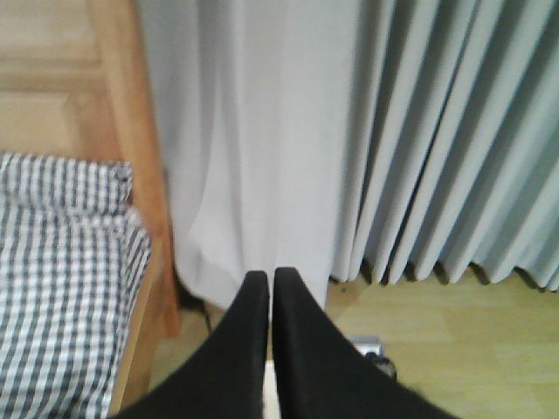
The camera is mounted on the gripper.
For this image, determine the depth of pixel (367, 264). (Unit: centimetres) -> The distance between the lens and pixel (367, 264) is 151.6 cm.
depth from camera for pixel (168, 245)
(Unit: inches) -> The camera sees pixel (168, 245) at a depth of 41.3 in.
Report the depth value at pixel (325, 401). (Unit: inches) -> Measured from the camera, pixel (325, 401) is 2.4 in away.
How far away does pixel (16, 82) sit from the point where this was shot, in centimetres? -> The camera is separated from pixel (16, 82) by 77.6 cm.
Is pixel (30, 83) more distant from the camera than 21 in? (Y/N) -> Y
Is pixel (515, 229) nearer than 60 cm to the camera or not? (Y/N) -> N
